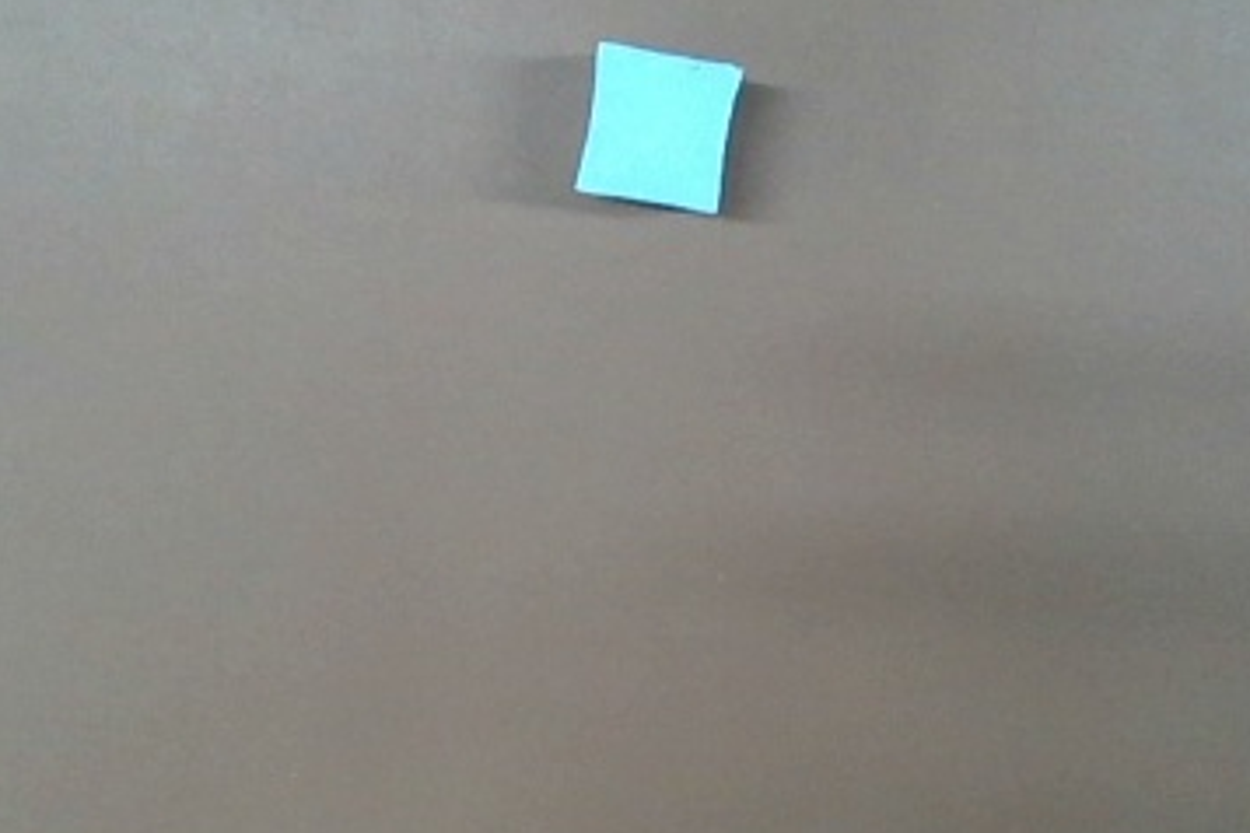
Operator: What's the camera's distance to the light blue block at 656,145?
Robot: 53.8 centimeters.
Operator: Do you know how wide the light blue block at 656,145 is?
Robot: 5.4 centimeters.
